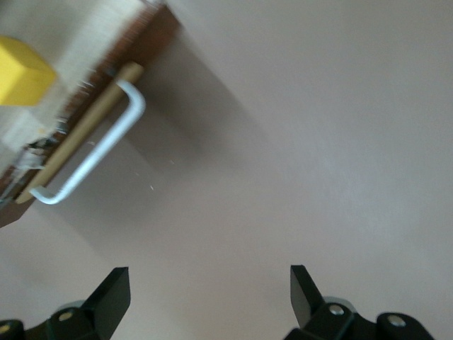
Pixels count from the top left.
Measured from the gripper fingertips, where does the handle sit? Use centimetres and the camera axes x right, y down, z forward, and give x, y, z.
(-8.4, -12.0, 11.3)
